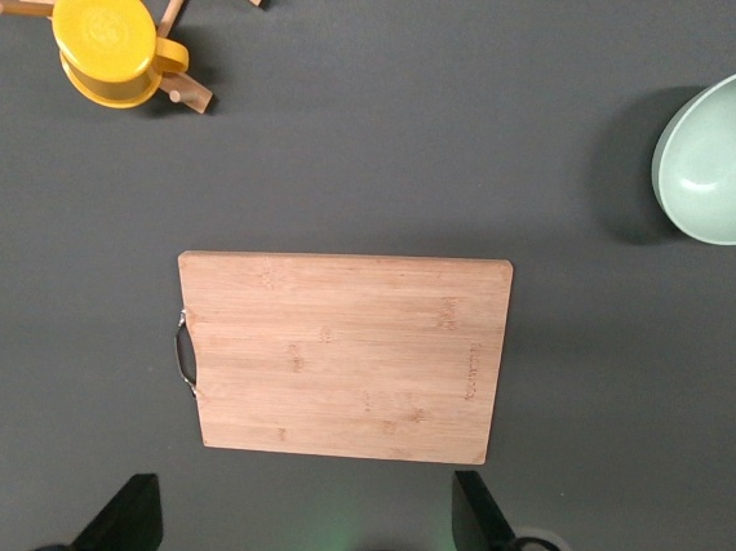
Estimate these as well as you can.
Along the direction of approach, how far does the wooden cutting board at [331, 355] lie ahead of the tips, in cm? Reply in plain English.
In the pointing direction, the distance still to close between the jaws and the wooden cutting board at [331, 355] is 36.7 centimeters.
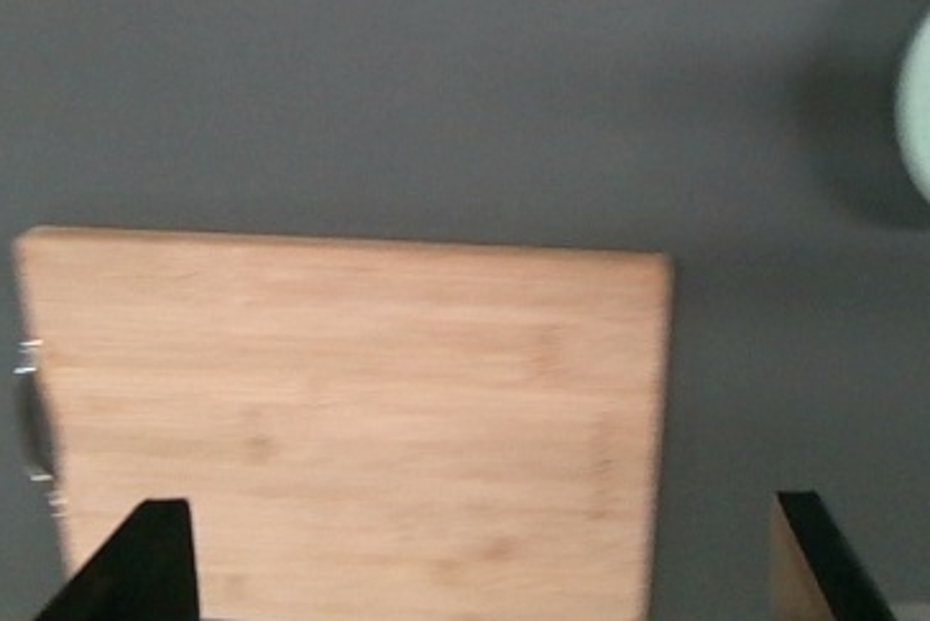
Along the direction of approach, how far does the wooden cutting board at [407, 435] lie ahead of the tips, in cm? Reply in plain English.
In the pointing direction, the distance still to close between the jaws and the wooden cutting board at [407, 435] is 35.6 centimeters.
